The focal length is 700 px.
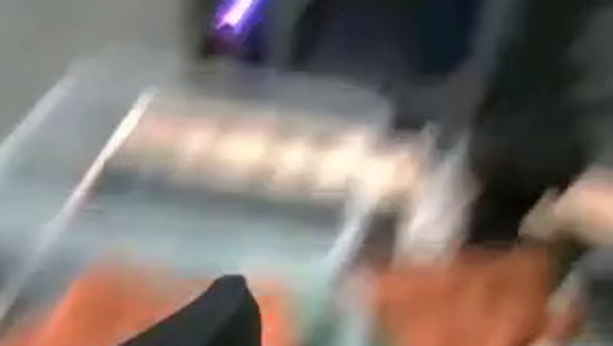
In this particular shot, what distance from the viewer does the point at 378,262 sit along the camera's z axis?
24.54 inches

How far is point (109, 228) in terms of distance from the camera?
0.45 meters

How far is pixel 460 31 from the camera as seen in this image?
2144 mm

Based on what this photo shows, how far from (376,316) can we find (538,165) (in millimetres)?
180

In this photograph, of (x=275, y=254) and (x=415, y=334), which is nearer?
(x=275, y=254)

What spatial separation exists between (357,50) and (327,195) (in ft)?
5.29

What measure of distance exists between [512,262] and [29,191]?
1.286 feet

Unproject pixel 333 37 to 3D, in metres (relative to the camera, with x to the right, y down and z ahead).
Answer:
(0.094, -0.429, 2.244)

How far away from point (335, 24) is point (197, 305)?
7.470 feet

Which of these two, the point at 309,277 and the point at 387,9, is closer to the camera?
the point at 309,277

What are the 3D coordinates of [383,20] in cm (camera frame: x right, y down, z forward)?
(26.6, -51.4, 236.6)

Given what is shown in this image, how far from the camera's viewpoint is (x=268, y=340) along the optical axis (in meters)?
0.42

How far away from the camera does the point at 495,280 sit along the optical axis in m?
0.58

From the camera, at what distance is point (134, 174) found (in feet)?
2.21

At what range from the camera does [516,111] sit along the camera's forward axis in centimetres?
54.4

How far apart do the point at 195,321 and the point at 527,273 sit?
0.54m

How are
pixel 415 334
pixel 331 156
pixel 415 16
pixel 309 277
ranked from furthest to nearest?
pixel 415 16, pixel 331 156, pixel 415 334, pixel 309 277

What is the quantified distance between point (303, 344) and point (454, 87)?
1732mm

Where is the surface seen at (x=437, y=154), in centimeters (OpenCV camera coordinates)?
(14.3, -2.0, 74.8)

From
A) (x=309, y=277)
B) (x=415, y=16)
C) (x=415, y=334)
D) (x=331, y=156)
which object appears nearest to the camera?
(x=309, y=277)

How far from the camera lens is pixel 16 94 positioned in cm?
225.4

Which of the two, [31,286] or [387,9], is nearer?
[31,286]

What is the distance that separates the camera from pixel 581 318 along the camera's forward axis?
1.762 ft
